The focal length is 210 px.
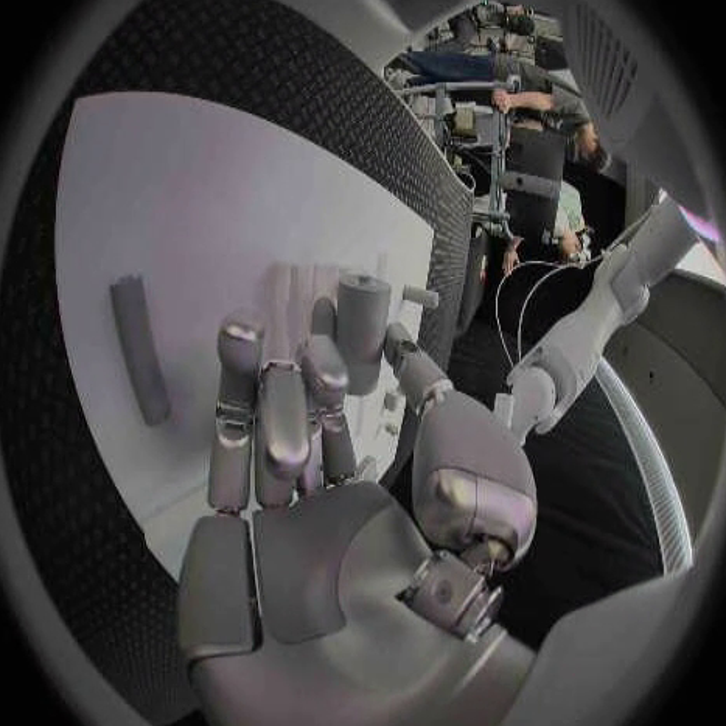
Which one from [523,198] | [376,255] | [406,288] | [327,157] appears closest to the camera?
[327,157]

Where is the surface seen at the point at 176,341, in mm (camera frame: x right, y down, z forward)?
(-89, -8, 75)

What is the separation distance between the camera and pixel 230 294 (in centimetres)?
9.4

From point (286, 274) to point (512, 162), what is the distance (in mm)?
1351

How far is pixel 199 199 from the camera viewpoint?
0.218 feet

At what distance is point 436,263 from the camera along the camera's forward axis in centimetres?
34.5

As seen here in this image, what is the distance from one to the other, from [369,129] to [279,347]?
0.543ft

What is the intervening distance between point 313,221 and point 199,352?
0.094 m

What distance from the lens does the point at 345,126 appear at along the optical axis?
0.387ft

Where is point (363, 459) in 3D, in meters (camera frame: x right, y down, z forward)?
(0.000, 0.112, 0.290)

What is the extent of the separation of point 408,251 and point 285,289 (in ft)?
0.568

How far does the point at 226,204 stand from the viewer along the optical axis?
0.077 metres

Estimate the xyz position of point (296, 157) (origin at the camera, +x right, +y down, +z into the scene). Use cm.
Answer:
(-4.0, -9.9, 9.8)

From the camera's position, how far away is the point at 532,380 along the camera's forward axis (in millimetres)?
274

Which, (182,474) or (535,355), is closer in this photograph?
(182,474)

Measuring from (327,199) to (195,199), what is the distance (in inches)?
3.38

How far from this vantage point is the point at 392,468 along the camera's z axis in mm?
468

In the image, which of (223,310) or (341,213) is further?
(341,213)

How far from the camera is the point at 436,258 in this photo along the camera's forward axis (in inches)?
13.45

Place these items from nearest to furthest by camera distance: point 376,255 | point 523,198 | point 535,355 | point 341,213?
1. point 341,213
2. point 376,255
3. point 535,355
4. point 523,198

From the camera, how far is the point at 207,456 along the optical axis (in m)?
0.102

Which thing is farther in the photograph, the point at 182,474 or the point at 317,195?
the point at 317,195

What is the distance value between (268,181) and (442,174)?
326mm
